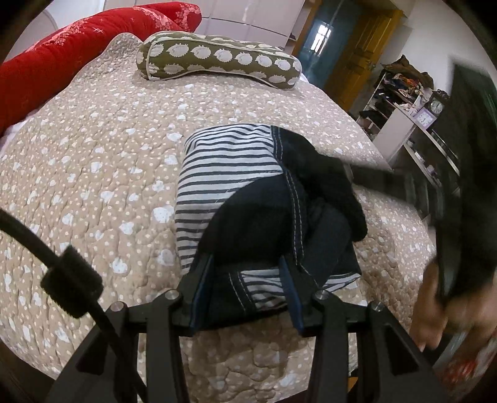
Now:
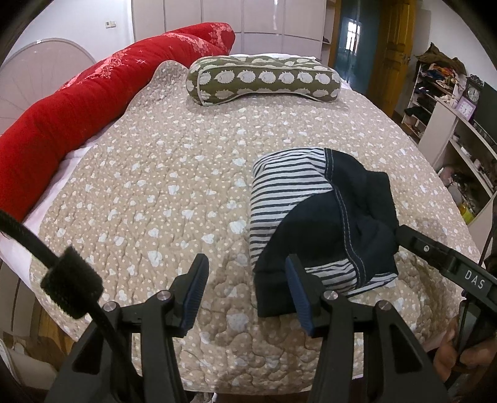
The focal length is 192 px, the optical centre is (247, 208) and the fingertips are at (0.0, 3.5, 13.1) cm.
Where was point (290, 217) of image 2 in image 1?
[228, 207]
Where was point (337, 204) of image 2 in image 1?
[287, 191]
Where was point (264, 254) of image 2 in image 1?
[196, 253]
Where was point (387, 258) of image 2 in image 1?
[347, 255]
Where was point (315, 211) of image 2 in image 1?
[260, 198]
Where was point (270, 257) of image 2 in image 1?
[200, 255]
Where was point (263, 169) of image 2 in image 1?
[195, 145]
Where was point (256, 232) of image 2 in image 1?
[183, 226]
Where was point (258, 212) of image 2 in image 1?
[186, 200]
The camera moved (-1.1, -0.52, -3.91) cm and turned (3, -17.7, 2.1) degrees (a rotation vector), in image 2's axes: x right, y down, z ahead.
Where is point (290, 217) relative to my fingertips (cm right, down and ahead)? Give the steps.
In image 1: (228, 207)
Lens distortion: small
Without the rotation = (228, 207) rotated by (-3, 17.7, -2.1) degrees = (288, 217)
Shift in x = 288 - 290 = -2 px, too small to triangulate
Depth ≈ 15.6 cm
Right of the camera = (x - centre x) · depth / focal length = (290 - 247) · 15.6 / 192 = 3.5 cm
Down from the camera = (y - centre y) · depth / focal length = (217 - 208) · 15.6 / 192 = 0.7 cm
From the fingertips = (right, down, depth) - fingertips = (3.5, 0.7, 15.6) - (0.0, 3.5, 13.1) = (3.5, -2.8, 2.5) cm
If I closed now, would that point be between the fingertips? no
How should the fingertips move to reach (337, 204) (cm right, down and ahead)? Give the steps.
In image 1: (287, 191)
Lens distortion: too large to triangulate
Depth ≈ 15.5 cm
Right of the camera ≈ 7.9 cm
Down from the camera ≈ -0.4 cm
From the fingertips = (right, down, depth) - fingertips = (7.9, -0.4, 15.5) - (0.0, 3.5, 13.1) = (7.9, -3.9, 2.4) cm
If I closed now, would that point be between the fingertips? no
